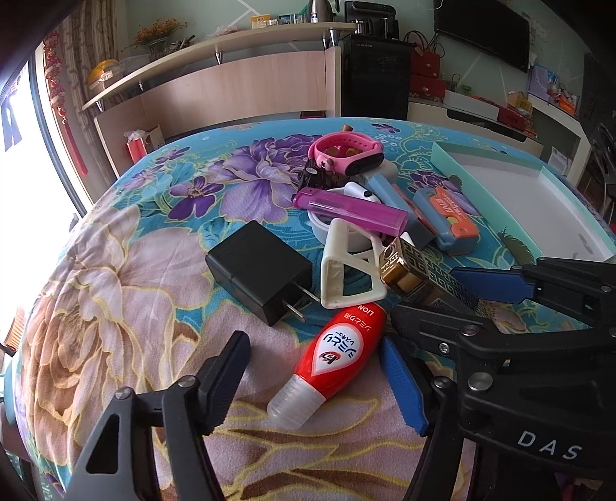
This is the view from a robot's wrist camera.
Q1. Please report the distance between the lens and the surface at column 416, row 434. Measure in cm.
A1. 9 centimeters

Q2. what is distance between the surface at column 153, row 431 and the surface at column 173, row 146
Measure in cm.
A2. 46 centimeters

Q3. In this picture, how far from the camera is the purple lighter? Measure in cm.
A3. 15 centimeters

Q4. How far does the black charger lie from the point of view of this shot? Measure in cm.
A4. 12 centimeters

